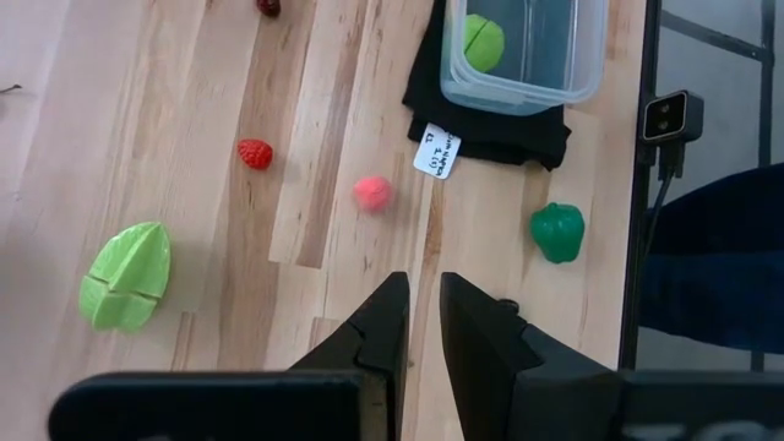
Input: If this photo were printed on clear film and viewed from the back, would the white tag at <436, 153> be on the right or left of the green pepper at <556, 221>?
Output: right
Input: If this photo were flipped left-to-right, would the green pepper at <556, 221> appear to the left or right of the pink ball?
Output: left
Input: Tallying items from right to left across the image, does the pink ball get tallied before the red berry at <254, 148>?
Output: yes
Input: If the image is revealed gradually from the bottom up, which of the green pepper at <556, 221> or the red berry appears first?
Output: the green pepper
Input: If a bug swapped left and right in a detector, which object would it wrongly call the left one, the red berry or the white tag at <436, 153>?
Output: the white tag
